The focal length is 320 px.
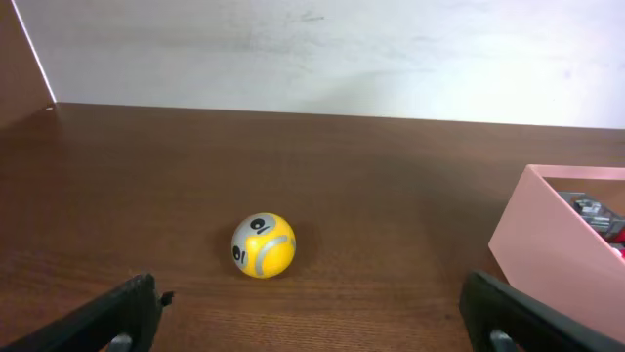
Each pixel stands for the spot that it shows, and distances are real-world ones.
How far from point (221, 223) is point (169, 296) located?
9.8 centimetres

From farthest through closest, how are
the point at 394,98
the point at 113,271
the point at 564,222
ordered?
the point at 394,98, the point at 113,271, the point at 564,222

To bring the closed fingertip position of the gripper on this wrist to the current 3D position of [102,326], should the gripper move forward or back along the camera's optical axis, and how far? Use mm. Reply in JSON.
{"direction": "back", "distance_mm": 25}

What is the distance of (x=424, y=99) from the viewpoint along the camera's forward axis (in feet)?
1.946

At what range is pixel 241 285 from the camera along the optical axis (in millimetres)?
291

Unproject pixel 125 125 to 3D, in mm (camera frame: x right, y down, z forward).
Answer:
(-335, -91, 558)

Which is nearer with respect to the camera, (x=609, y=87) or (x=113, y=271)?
(x=113, y=271)

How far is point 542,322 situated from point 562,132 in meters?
0.671

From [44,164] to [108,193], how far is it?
0.140 metres

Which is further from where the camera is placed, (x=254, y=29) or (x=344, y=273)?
(x=254, y=29)

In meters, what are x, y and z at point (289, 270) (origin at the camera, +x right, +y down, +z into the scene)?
(-0.024, 0.090, 0.307)

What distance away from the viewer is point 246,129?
556mm

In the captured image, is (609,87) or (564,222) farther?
(609,87)

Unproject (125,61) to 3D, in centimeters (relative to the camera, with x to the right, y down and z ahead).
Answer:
(-35.4, -21.7, 58.9)

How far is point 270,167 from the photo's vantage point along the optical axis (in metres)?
0.458

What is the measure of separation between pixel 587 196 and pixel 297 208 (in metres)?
0.278

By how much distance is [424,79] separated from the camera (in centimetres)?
57.3

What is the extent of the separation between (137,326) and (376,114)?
580 mm

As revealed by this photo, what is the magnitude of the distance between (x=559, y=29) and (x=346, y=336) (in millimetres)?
592

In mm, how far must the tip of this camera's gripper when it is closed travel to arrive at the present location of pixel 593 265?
192

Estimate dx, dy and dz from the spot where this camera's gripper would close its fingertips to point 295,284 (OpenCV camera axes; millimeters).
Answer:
(-17, 66, 199)

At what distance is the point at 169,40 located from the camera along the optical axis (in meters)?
0.565

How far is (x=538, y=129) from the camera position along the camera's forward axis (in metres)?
0.591

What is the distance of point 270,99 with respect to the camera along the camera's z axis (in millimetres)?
610

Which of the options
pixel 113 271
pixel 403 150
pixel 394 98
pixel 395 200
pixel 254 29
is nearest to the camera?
pixel 113 271

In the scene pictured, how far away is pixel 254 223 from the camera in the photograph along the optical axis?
282mm

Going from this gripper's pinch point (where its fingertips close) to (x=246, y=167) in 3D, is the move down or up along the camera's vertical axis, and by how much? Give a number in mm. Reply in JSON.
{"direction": "up", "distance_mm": 47}
